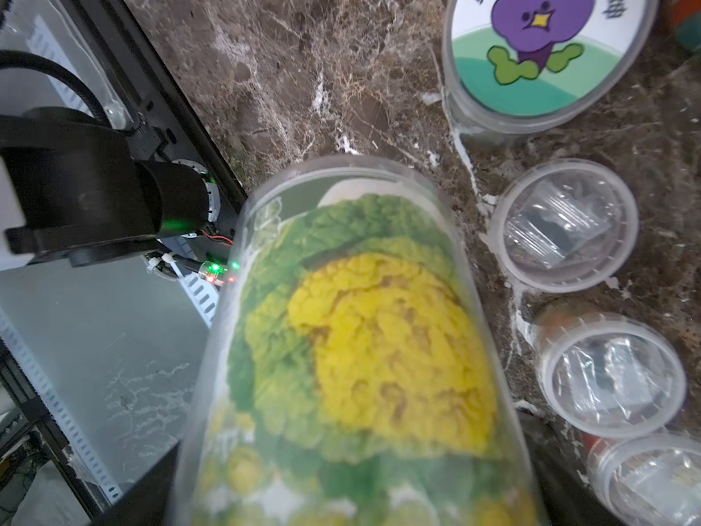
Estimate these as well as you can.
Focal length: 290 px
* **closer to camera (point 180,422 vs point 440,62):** point 440,62
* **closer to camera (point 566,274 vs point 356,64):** point 566,274
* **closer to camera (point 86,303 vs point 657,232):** point 657,232
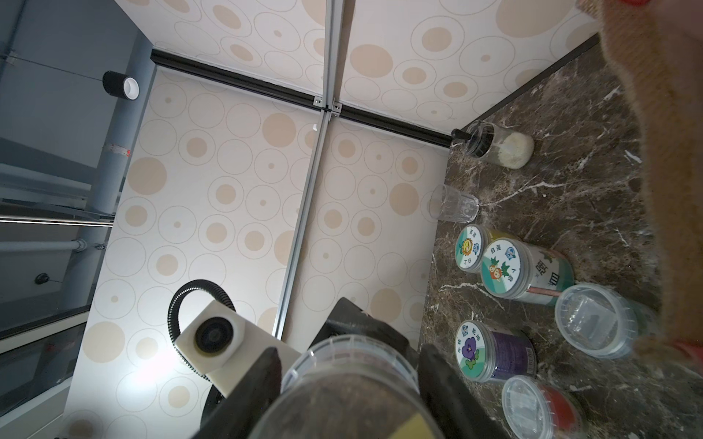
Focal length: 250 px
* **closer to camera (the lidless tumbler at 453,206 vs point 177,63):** the lidless tumbler at 453,206
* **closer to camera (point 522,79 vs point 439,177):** point 522,79
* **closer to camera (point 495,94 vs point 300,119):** point 495,94
